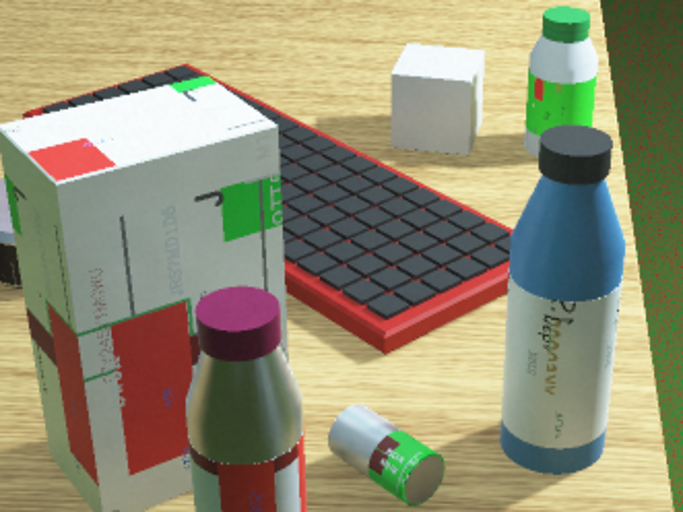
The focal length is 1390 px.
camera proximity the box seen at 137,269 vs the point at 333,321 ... the box seen at 137,269
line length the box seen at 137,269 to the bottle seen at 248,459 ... 9 cm
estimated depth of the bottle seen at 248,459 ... 51 cm
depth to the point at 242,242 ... 58 cm
